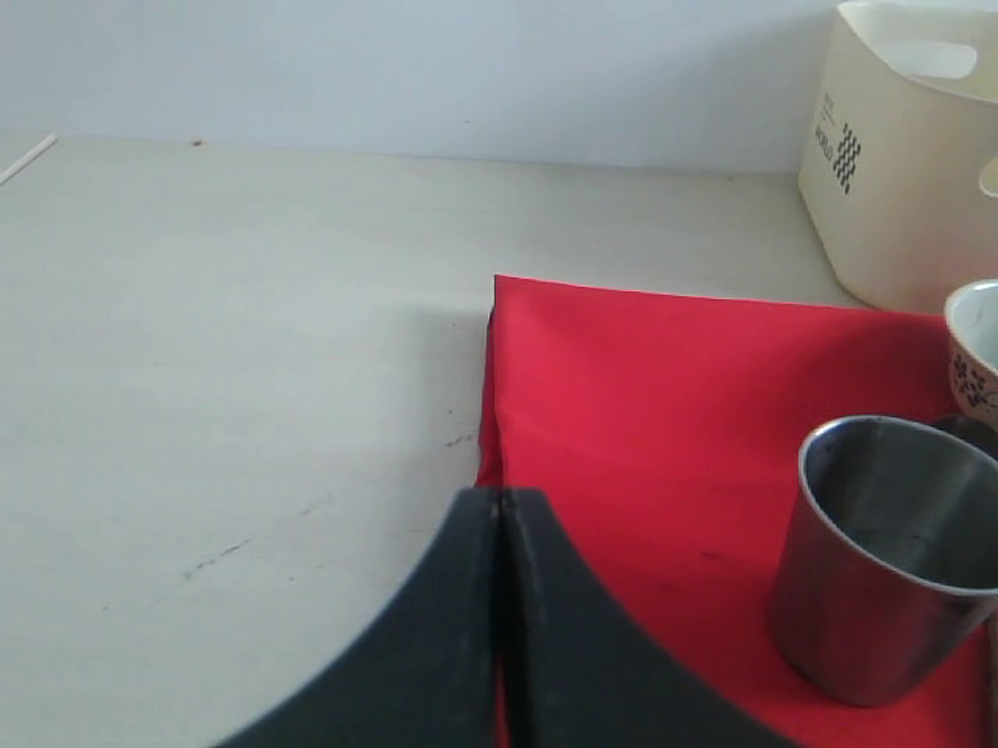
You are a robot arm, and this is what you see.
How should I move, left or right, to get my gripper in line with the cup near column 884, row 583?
right

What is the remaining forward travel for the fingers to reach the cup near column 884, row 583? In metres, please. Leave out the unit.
0.091

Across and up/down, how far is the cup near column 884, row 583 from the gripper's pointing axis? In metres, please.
0.115 right and 0.078 down

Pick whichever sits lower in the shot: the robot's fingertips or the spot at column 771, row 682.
the spot at column 771, row 682

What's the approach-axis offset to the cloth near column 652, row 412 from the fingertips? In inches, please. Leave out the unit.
9.8

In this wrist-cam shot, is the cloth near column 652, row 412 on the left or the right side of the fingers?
right

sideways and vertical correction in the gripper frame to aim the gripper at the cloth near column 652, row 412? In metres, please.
0.077 right and 0.099 down

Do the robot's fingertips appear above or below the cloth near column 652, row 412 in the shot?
below

